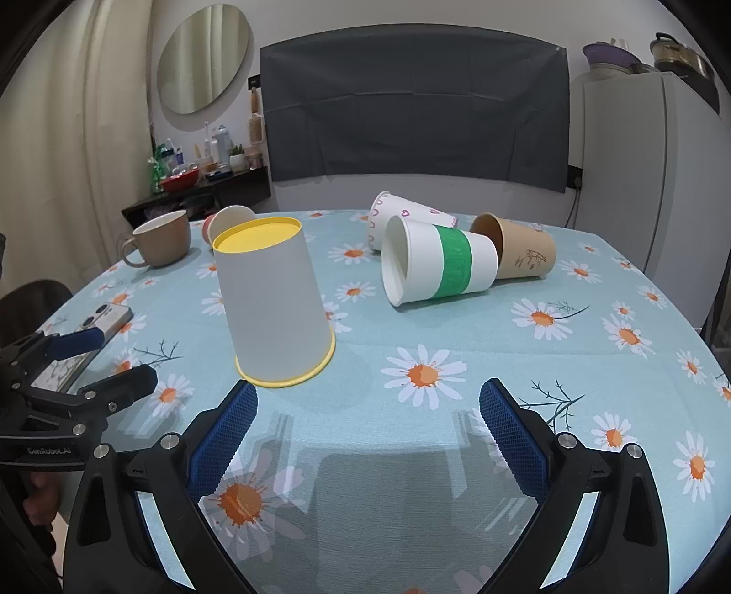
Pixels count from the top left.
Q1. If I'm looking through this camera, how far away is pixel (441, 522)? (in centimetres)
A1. 10 cm

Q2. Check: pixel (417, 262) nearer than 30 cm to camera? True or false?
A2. true

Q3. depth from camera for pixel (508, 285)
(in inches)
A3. 10 in

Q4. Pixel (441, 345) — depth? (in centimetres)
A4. 20 cm

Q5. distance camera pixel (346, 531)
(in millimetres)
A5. 95 mm

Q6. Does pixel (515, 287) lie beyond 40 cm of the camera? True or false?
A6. false

